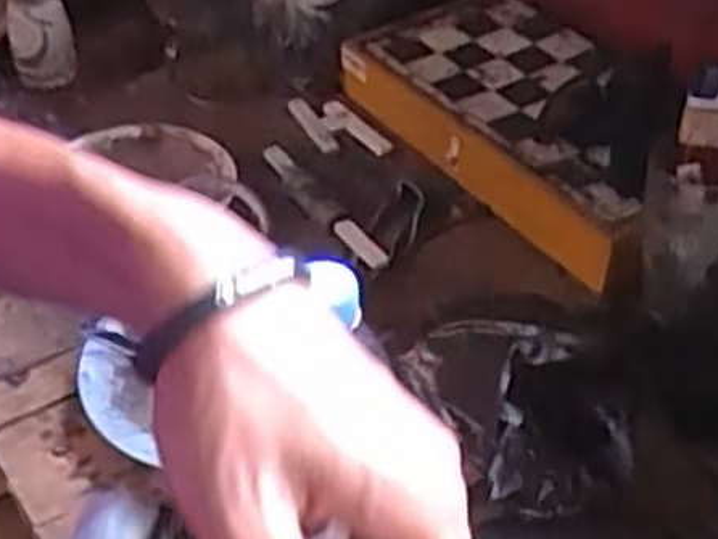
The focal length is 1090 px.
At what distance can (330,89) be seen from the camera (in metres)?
1.02

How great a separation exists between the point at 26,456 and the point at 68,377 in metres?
0.07

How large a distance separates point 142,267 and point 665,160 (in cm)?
50.3

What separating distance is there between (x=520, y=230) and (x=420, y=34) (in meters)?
0.25

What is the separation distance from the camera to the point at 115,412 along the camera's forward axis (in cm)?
69.9

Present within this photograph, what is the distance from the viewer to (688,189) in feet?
2.32

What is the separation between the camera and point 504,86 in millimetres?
932

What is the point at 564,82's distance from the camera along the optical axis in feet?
3.05

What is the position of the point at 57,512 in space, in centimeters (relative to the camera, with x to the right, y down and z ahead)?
(-19.2, 15.5, 67.6)

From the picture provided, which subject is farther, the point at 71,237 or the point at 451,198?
the point at 451,198

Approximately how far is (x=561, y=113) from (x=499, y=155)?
0.281 feet

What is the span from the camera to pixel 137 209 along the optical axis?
1.007 ft

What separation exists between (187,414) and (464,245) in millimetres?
596

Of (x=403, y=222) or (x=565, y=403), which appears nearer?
(x=565, y=403)

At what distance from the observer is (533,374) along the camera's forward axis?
0.64 m

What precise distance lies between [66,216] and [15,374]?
479 millimetres

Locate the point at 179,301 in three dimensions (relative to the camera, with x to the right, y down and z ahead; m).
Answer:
(-0.048, 0.009, 0.289)

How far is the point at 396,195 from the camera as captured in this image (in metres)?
0.89

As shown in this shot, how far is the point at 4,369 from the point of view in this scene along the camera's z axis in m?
0.76

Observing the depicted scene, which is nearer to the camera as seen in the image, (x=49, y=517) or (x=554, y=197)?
(x=49, y=517)

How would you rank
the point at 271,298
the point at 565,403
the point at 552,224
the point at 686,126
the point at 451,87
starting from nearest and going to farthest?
the point at 271,298 → the point at 565,403 → the point at 686,126 → the point at 552,224 → the point at 451,87

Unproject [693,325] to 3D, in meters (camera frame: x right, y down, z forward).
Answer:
(0.227, 0.039, 0.756)

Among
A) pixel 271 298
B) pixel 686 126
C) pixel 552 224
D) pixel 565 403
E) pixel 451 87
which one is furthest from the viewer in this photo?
pixel 451 87
